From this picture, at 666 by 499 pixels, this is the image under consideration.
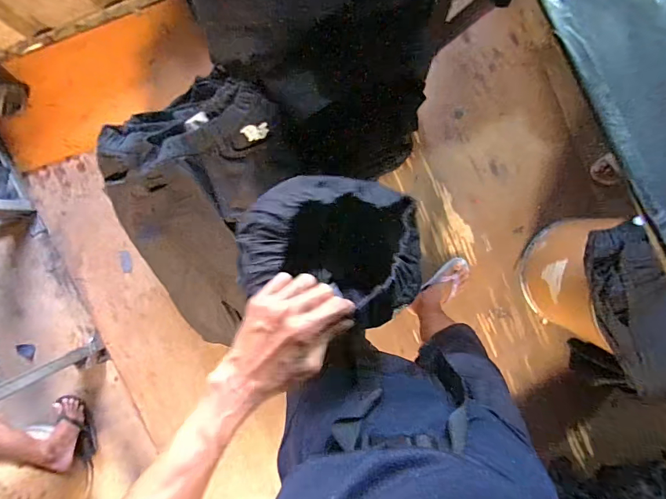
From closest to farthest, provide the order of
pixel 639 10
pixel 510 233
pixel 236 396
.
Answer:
pixel 236 396 < pixel 639 10 < pixel 510 233

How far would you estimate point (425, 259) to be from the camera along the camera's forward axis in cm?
135.6

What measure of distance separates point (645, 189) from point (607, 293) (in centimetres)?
48.8

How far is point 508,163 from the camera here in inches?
51.94

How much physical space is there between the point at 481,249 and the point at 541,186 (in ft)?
0.954

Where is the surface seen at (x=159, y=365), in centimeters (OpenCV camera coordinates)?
(-66.6, 44.6, 148.9)

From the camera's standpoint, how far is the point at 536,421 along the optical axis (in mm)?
1457

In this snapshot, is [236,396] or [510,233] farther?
[510,233]

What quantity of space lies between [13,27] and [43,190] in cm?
50.5

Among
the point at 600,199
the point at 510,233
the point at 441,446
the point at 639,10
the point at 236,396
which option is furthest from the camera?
the point at 510,233

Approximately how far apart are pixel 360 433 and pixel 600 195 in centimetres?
117.6

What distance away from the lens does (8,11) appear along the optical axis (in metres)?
1.124

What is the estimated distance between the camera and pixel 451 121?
129.1 cm

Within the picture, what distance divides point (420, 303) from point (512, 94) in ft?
2.641

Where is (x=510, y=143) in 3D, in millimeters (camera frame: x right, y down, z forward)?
(601, -357, 1309)

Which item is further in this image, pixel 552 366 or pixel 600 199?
pixel 552 366

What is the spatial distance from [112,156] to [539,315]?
4.415 ft

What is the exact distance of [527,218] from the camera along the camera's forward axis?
4.400 ft

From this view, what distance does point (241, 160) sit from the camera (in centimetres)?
73.8

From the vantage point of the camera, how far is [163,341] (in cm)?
148.1

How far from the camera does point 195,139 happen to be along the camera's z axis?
0.714 meters

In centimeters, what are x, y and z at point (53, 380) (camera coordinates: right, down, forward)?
(-114.4, 53.4, 158.4)

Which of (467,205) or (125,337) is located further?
(125,337)
